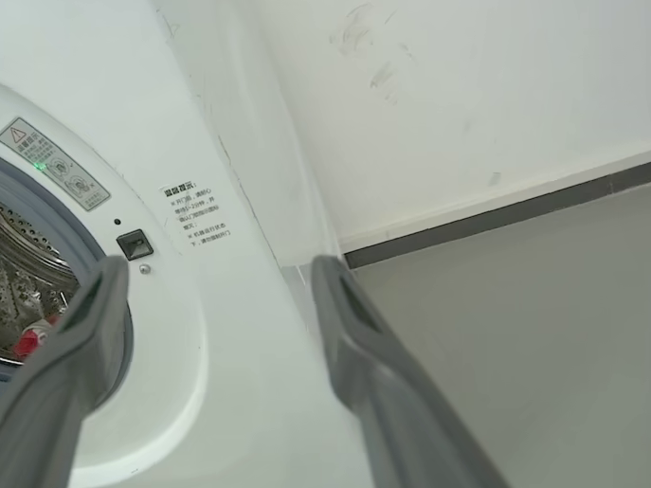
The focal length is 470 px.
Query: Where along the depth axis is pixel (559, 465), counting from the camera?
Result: roughly 61.1 centimeters
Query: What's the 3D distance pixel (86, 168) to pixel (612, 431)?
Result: roughly 65.8 centimeters
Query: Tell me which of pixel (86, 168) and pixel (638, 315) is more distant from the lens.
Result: pixel (638, 315)
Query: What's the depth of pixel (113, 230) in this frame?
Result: roughly 32.5 centimeters
